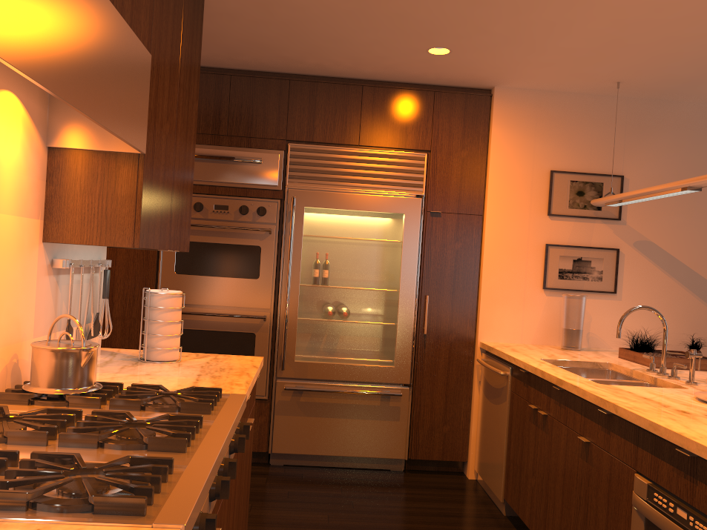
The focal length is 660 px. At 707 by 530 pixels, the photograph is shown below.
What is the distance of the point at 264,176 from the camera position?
4.26 metres

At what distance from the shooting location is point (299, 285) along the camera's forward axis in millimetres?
4273

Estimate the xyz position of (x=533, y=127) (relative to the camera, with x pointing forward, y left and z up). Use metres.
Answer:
(4.36, -1.18, 0.91)

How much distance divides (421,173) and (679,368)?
1.92m

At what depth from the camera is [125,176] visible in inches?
83.1

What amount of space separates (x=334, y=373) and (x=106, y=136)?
2.55 m

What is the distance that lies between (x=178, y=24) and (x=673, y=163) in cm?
340

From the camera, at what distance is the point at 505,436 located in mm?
3717

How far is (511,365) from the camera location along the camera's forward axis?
381cm

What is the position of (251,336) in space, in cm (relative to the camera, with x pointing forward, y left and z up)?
(427, 66, -46)

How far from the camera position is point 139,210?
211cm

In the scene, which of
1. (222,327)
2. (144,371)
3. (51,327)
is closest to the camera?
(51,327)

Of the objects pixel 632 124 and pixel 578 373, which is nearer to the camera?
pixel 578 373

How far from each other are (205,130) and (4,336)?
262 cm

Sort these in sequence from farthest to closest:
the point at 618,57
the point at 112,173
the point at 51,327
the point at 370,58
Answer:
the point at 370,58
the point at 618,57
the point at 112,173
the point at 51,327

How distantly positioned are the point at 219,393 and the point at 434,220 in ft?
8.55

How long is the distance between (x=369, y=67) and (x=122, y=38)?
2.49 meters

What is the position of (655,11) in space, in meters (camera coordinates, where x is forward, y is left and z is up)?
(2.99, -1.36, 1.14)

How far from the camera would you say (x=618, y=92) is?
4295 millimetres

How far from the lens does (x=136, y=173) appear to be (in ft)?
6.93

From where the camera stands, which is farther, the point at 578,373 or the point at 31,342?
the point at 578,373

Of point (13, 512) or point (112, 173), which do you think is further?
point (112, 173)

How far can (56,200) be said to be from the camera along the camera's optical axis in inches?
82.5
